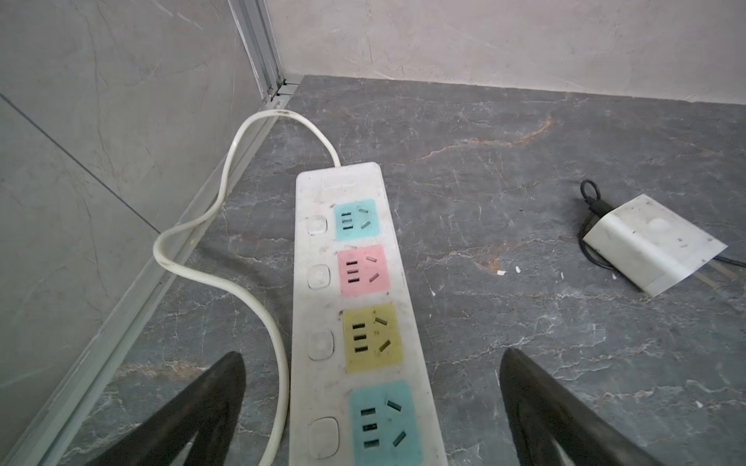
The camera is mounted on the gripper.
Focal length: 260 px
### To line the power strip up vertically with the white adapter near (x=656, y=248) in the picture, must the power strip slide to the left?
no

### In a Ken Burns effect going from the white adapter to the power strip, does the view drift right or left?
left

